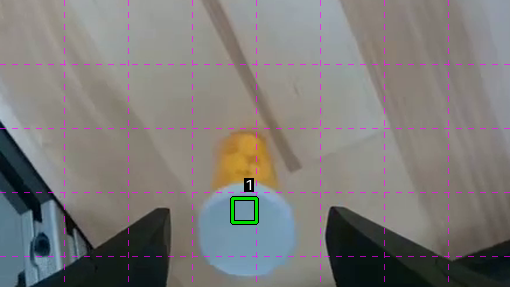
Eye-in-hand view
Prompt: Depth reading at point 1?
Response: 96 millimeters

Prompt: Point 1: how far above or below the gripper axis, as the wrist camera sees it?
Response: Up by 10 millimeters

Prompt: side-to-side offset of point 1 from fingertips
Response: Left by 3 millimeters

